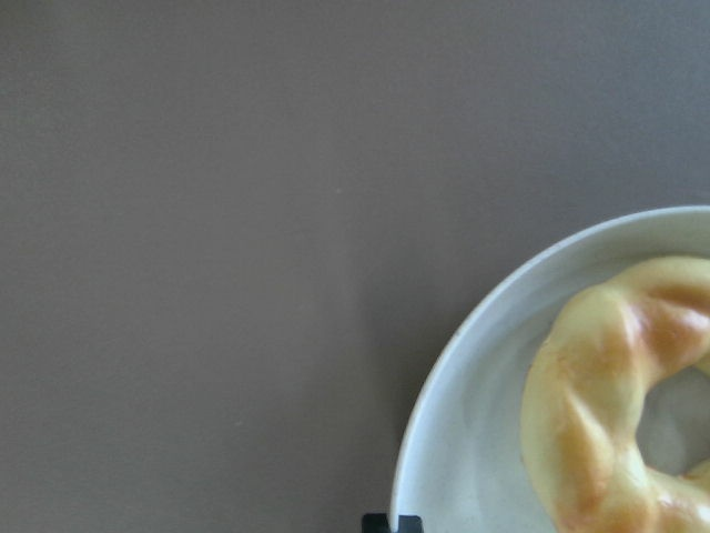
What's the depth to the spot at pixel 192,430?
Around 0.168 m.
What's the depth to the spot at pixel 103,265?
Around 0.169 m.
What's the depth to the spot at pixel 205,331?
Around 0.169 m.
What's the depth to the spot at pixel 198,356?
Around 0.169 m.
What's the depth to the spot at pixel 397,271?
Around 0.171 m.
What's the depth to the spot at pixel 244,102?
Around 0.172 m.
